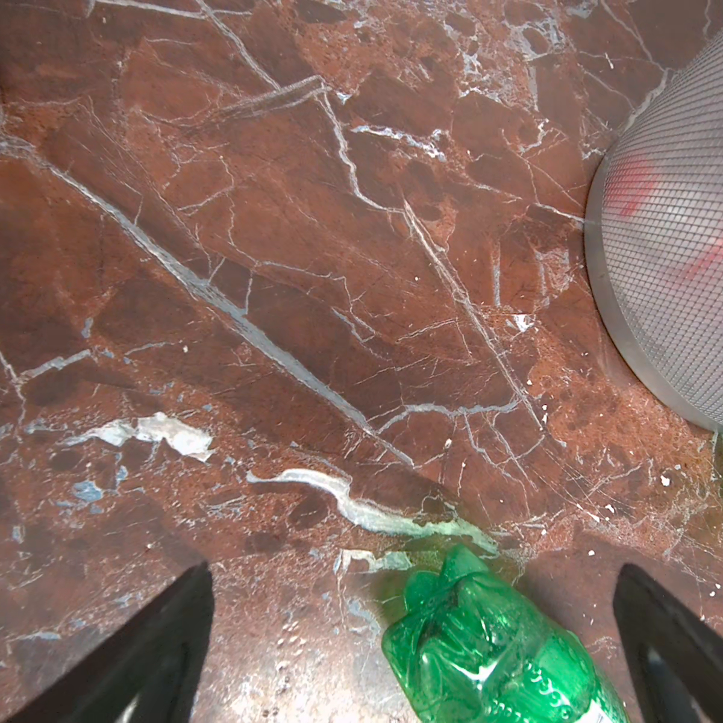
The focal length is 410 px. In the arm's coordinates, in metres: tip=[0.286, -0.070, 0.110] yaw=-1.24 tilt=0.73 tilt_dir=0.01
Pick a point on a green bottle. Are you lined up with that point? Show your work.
Green bottle: pixel (484, 661)
Going straight down, the gripper lands at: (348, 526)
Gap right in the picture ≈ 0.044 m
Gap up in the picture ≈ -0.038 m
Picture right, in the arm's axes = (cos(yaw), sin(yaw)) = (cos(-1.24), sin(-1.24)) = (0.325, -0.946)
Picture up, in the arm's axes = (-sin(yaw), cos(yaw)) = (0.946, 0.325)
Move = gap right · picture right + gap up · picture up = 0.044 · (0.325, -0.946) + (-0.038) · (0.946, 0.325) = (-0.022, -0.054) m
Goal = tip + move = (0.286, -0.070) + (-0.022, -0.054) = (0.264, -0.124) m
Distance to move = √((-0.022)² + (-0.054)²) = 0.058 m
Lined up (within 0.02 m)? 0.058 ≥ 0.02, so no
